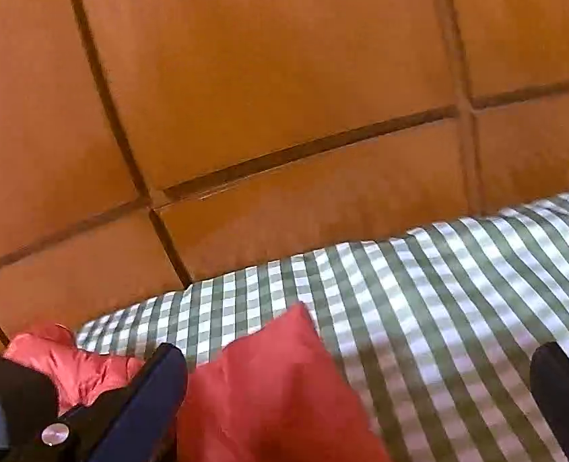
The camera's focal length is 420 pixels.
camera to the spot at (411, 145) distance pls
Around 0.460 m
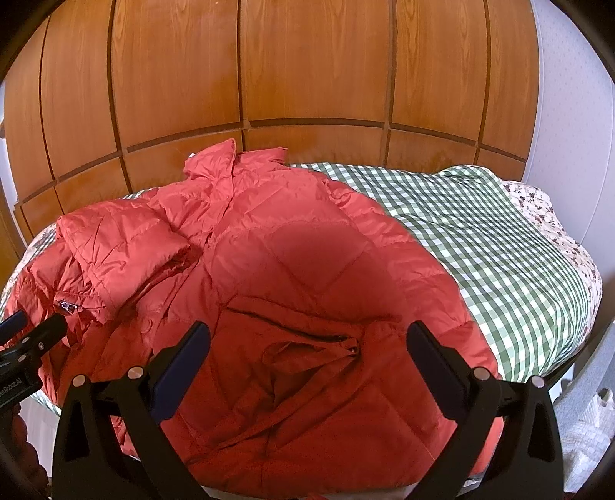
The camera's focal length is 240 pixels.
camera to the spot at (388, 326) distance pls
Around 0.202 m
